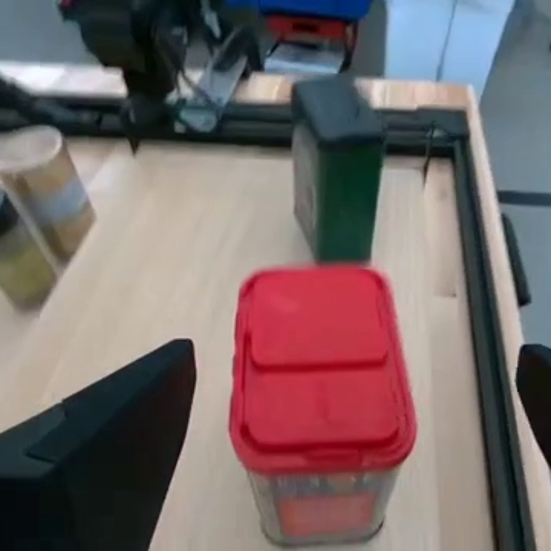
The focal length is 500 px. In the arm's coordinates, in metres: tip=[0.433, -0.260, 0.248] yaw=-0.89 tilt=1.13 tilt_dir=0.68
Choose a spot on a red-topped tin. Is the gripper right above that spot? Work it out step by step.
Red-topped tin: at (320, 398)
Spot straight below the gripper: (351, 415)
Offset right in the picture: about -0.008 m
Offset up in the picture: about 0.005 m
Picture right, in the arm's axes = (cos(yaw), sin(yaw)) = (cos(-0.89), sin(-0.89)) = (0.629, -0.777)
Picture up, in the arm's axes = (-sin(yaw), cos(yaw)) = (0.777, 0.629)
Move = offset right * picture right + offset up * picture up = -0.008 * (0.629, -0.777) + 0.005 * (0.777, 0.629) = (-0.001, 0.009) m
Target = tip + move = (0.433, -0.260) + (-0.001, 0.009) = (0.432, -0.251) m
Length of the move = sqrt((-0.001)^2 + 0.009^2) = 0.009 m
Lined up (within 0.02 m)? 0.009 < 0.02, so yes
